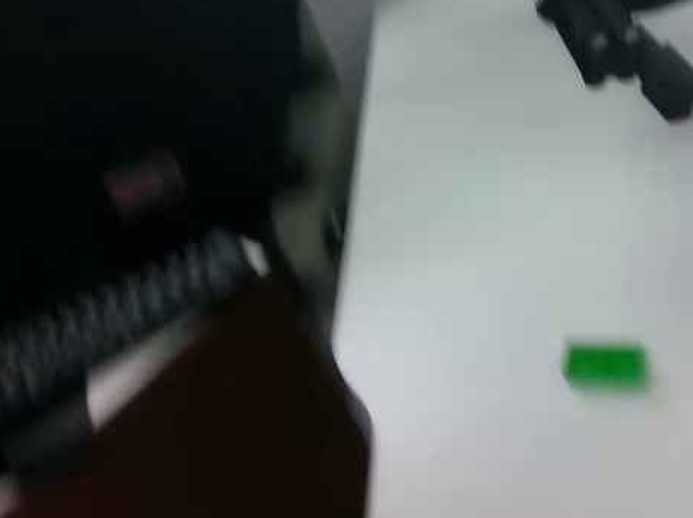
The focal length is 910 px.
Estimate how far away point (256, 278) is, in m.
0.837
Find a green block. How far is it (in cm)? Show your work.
Pixel: (608, 365)
Opposite edges: (562, 366), (648, 368)
Size in pixels = sqrt((648 - 562)^2 + (368 - 366)^2) = 86 px
Real size ≈ 3.4 cm
Distance = focal length * real size / size in pixels = 910 * 3.4 / 86 = 36.0 cm
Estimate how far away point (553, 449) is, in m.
0.355
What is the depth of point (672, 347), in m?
0.375
